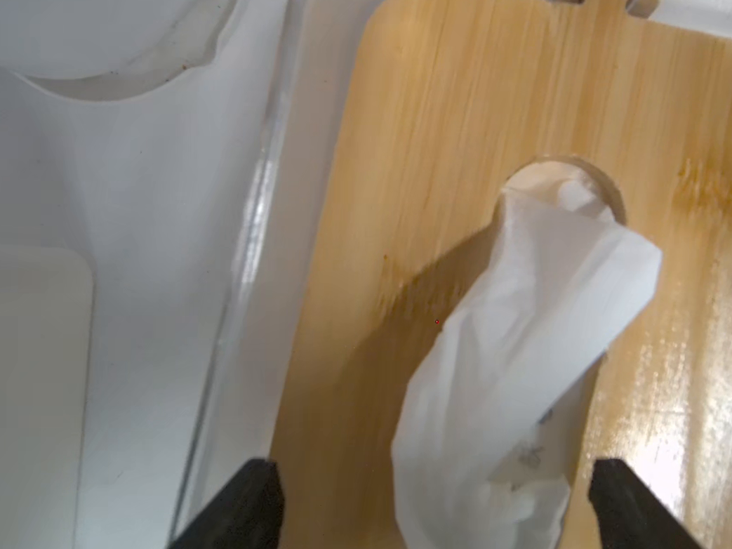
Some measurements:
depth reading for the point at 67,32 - 15.1 cm
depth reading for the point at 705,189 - 9.2 cm
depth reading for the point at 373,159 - 10.6 cm
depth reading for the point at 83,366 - 22.2 cm
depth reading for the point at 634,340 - 9.6 cm
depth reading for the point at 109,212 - 21.7 cm
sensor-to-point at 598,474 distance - 9.3 cm
